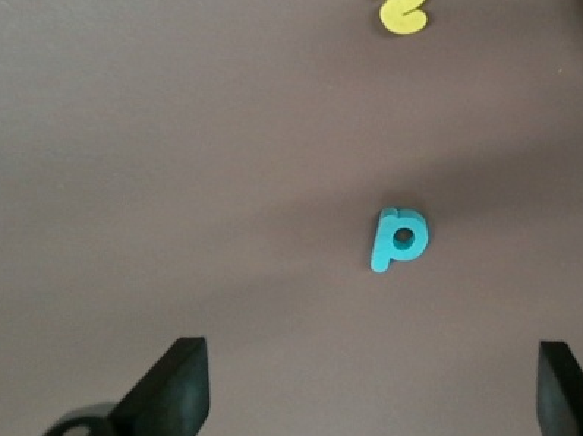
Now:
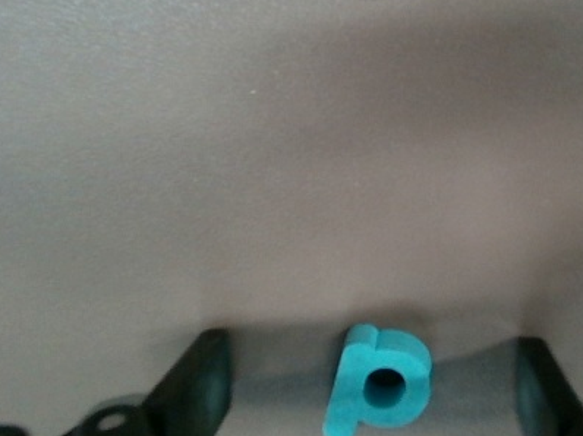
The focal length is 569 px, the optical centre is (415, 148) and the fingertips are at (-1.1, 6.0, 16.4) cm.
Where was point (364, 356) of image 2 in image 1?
[391, 222]
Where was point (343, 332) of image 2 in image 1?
[377, 213]
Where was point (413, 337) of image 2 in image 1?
[416, 212]
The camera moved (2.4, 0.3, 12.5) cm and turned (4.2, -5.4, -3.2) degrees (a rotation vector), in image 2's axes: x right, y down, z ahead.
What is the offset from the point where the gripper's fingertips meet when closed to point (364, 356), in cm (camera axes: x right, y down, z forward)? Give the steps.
Match in image 1: (391, 222)
Lens distortion: small
Without the rotation = (391, 222) rotated by (-4.2, 5.4, 3.2) degrees = (439, 265)
Shift in y = 265 − 356 = -91 px
Pixels from centre = 265 − 148 = 117 px
Depth = (focal length × move down − pixels from centre × move ahead) ÷ shift = (569 × 0.3 − 117 × 12.5) ÷ (-91) = (170.7 − 1462.5) ÷ (-91) = -1291.8 ÷ (-91) = 14.2 cm
Right of the camera = (x − centre x) × depth ÷ focal length = (364 − 415) × 14.2 ÷ 569 = -1.3 cm
Down from the camera = (y − centre y) × depth ÷ focal length = (356 − 148) × 14.2 ÷ 569 = 5.2 cm
From the fingertips = (right, down, depth) − fingertips = (-1.3, 5.2, 14.2) − (-1.1, 6.0, 16.4) = (-0.2, -0.8, -2.2) cm
Between the fingers? maybe
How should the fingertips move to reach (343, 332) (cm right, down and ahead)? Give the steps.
Match in image 1: (377, 213)
Lens distortion: small
Without the rotation = (377, 213) rotated by (-4.2, 5.4, 3.2) degrees = (426, 255)
Shift in x = 426 − 343 = 83 px
Pixels from centre = 426 − 415 = 11 px
Depth = (focal length × move right − pixels from centre × move ahead) ÷ shift = (569 × 2.4 − 11 × 12.5) ÷ 83 = (1365.6 − 137.5) ÷ 83 = 1228.1 ÷ 83 = 14.8 cm
Right of the camera = (x − centre x) × depth ÷ focal length = (343 − 415) × 14.8 ÷ 569 = -1.9 cm
Down from the camera = (y − centre y) × depth ÷ focal length = (332 − 148) × 14.8 ÷ 569 = 4.8 cm
From the fingertips = (right, down, depth) − fingertips = (-1.9, 4.8, 14.8) − (-1.1, 6.0, 16.4) = (-0.8, -1.2, -1.6) cm
Between the fingers? maybe
